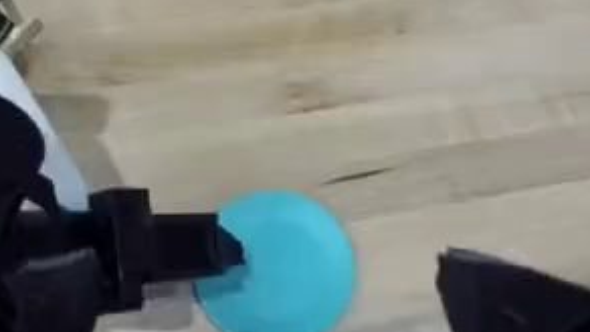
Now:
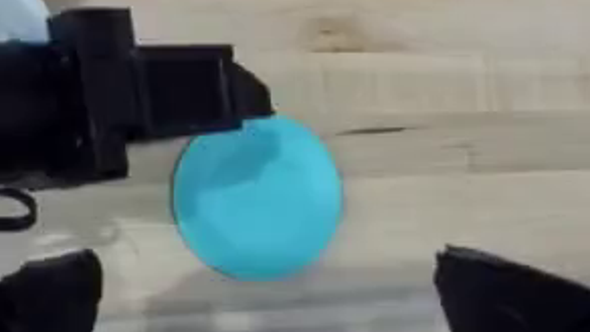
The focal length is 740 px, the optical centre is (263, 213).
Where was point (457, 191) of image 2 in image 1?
[444, 221]
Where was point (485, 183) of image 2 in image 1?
[470, 209]
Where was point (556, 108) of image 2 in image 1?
[525, 130]
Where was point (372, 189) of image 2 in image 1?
[362, 230]
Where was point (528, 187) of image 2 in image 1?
[512, 207]
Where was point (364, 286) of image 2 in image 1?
[369, 323]
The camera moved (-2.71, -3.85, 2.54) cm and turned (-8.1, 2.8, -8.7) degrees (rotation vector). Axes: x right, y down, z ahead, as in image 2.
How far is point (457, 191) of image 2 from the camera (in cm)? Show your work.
Match in image 1: (444, 221)
Lens distortion: small
Corrected for the turn = (444, 221) rotated by (8.1, -2.8, 8.7) degrees = (412, 141)
Shift in y = 141 - 191 = -50 px
Pixels from centre = 141 - 213 = -72 px
Depth = (focal length × move down - pixels from centre × move ahead) / shift = (740 × (-3.85) - (-72) × 2.54) / (-50) = (-2849 - (-182.88)) / (-50) = -2666.12 / (-50) = 53.3 cm
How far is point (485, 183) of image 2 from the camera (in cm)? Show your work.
Match in image 1: (470, 209)
Lens distortion: small
Corrected for the turn = (470, 209) rotated by (8.1, -2.8, 8.7) degrees = (439, 133)
Shift in y = 133 - 183 = -50 px
Pixels from centre = 133 - 213 = -80 px
Depth = (focal length × move down - pixels from centre × move ahead) / shift = (740 × (-3.85) - (-80) × 2.54) / (-50) = (-2849 - (-203.2)) / (-50) = -2645.8 / (-50) = 52.9 cm
